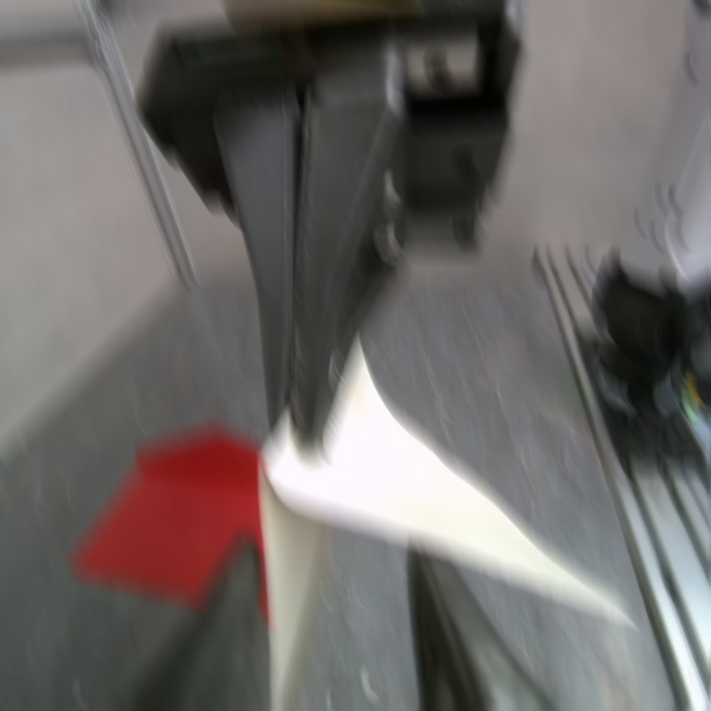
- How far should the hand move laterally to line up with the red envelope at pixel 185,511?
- Left 5.9 inches
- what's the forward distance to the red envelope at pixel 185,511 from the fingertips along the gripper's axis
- 9.2 inches
